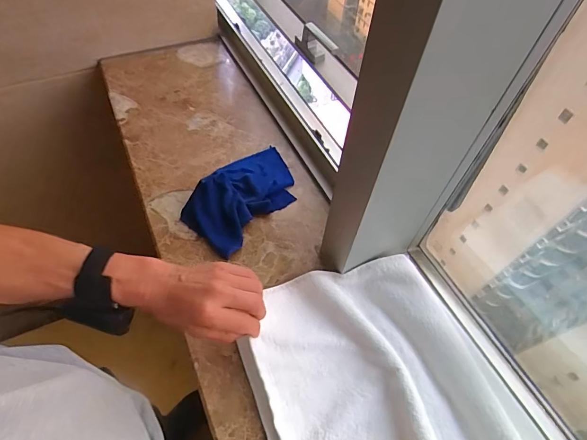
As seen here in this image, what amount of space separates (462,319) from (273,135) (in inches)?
17.41

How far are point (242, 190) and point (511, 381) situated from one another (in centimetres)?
46.2

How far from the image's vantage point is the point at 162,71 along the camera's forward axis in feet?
2.399

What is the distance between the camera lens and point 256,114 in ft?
2.314

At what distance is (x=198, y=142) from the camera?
0.651m

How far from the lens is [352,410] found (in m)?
0.411

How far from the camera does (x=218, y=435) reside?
398 mm

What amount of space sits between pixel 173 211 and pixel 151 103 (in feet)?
0.872

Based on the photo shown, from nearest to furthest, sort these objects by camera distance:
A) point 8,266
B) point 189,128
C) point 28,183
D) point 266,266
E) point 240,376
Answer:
point 8,266
point 240,376
point 266,266
point 189,128
point 28,183

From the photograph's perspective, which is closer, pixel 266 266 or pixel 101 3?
pixel 266 266

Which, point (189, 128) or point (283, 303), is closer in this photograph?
point (283, 303)

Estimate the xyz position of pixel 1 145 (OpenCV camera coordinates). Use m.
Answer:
(-0.621, -0.159, 0.751)

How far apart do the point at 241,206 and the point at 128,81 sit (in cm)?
39.6

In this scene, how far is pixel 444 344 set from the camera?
439 mm

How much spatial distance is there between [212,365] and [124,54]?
669 mm

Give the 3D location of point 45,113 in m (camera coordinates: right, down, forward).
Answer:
(-0.537, -0.230, 0.764)

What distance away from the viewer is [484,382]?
16.21 inches

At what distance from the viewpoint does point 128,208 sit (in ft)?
2.959

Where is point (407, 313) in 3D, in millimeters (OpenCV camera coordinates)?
(151, 124, 467)

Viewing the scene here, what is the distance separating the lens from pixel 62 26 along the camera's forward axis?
67.0cm

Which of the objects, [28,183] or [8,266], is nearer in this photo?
[8,266]

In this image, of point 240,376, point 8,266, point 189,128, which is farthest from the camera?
point 189,128

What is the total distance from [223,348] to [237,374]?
0.037m
